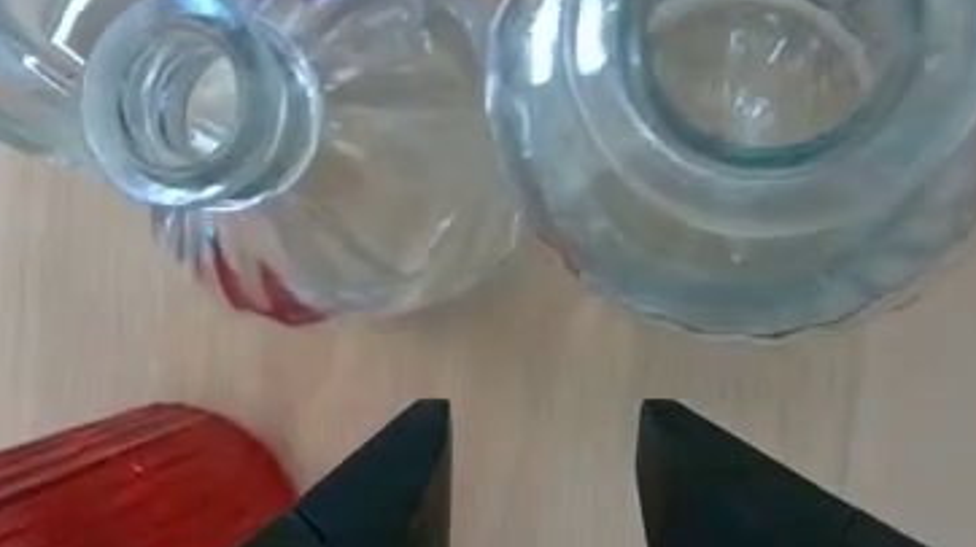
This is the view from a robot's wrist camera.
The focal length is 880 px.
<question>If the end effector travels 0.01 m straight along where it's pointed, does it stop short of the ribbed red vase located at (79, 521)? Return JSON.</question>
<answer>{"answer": true}</answer>
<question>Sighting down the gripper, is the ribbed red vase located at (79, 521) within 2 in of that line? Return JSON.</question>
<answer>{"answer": false}</answer>
